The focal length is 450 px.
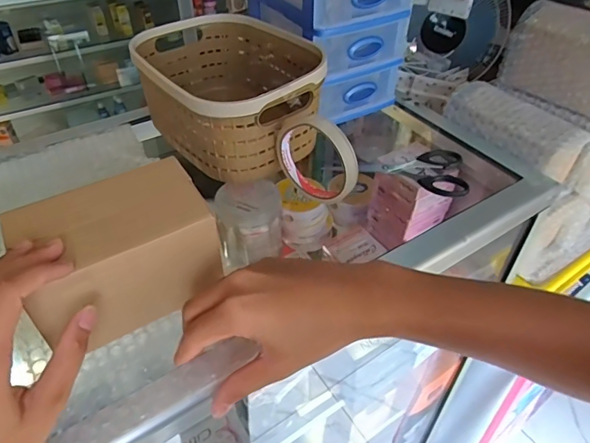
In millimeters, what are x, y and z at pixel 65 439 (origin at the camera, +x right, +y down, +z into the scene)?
(-143, 134, 289)

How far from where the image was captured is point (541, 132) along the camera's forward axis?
0.499 metres

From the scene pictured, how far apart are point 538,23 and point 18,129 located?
5.765 feet

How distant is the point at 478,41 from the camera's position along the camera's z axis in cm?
141.5

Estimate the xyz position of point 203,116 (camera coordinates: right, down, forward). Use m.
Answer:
(-0.086, -0.099, 0.414)

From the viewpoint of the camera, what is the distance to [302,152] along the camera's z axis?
1.719 ft

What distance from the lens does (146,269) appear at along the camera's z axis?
1.036 ft

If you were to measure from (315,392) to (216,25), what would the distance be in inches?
20.72

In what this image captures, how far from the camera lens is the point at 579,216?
1.863ft

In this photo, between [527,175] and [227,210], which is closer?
[527,175]

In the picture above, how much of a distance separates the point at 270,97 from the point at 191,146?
0.360 feet

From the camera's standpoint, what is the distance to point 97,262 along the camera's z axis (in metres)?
0.295

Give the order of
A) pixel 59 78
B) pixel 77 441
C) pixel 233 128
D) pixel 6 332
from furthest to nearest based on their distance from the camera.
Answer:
pixel 59 78
pixel 233 128
pixel 77 441
pixel 6 332

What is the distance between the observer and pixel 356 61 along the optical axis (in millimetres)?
507

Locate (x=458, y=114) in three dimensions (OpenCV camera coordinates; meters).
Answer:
(0.204, -0.136, 0.558)

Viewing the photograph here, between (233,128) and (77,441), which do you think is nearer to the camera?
(77,441)

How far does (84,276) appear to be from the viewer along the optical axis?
29.0 cm

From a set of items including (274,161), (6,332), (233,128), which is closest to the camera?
(6,332)

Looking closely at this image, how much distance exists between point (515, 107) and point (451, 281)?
1.103ft

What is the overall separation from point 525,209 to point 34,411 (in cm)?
48.9

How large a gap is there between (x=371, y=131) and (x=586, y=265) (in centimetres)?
37.7

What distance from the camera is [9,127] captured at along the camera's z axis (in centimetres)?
162.9

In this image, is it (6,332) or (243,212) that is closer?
(6,332)
